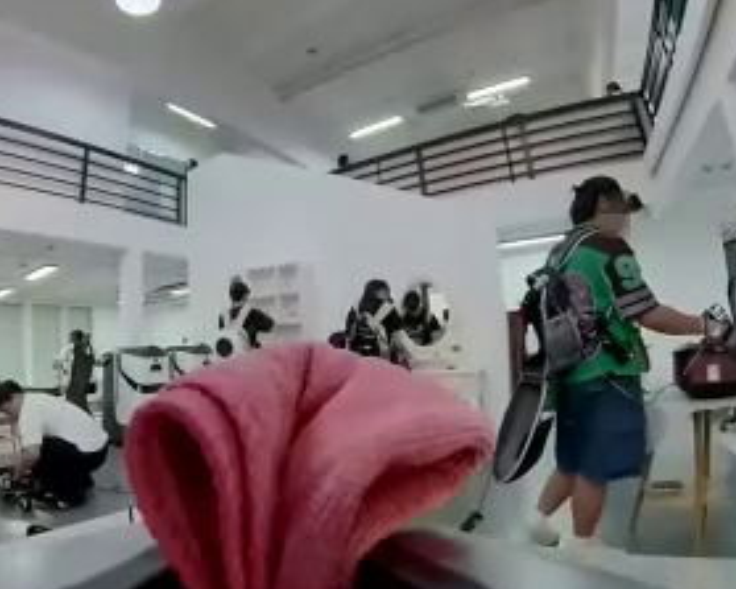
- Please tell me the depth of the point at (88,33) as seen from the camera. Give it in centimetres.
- 355.2 cm
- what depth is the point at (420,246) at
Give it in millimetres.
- 3671 mm
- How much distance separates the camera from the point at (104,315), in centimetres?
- 457.8 cm
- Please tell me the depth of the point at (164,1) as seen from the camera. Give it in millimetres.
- 3835 mm
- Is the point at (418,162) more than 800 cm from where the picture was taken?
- no
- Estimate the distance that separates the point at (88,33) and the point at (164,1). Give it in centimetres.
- 102.6 cm
